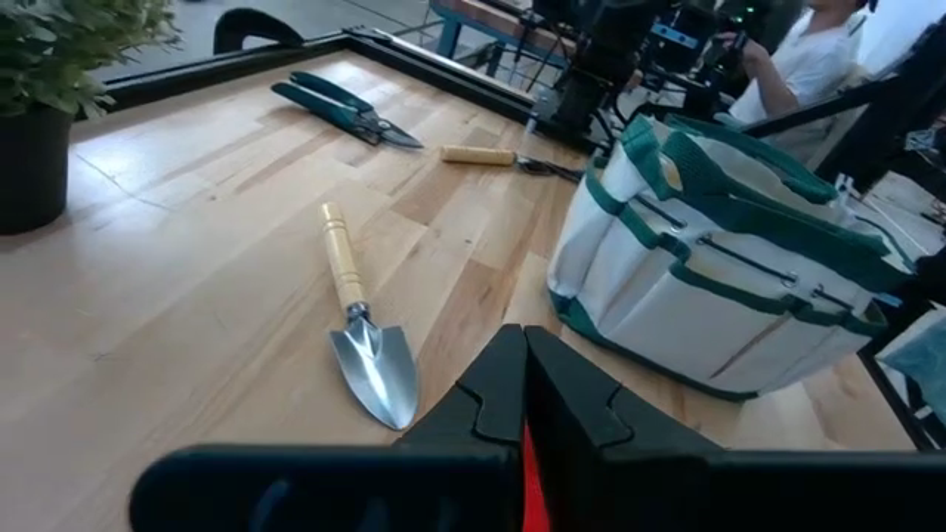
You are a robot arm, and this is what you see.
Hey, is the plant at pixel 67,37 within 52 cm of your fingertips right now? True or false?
True.

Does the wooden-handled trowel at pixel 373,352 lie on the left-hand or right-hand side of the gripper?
Left.

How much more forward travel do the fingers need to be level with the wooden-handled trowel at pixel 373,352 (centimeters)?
14.5 cm.

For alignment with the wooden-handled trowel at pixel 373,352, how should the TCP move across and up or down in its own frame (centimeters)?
Left 7.0 cm and down 8.2 cm.

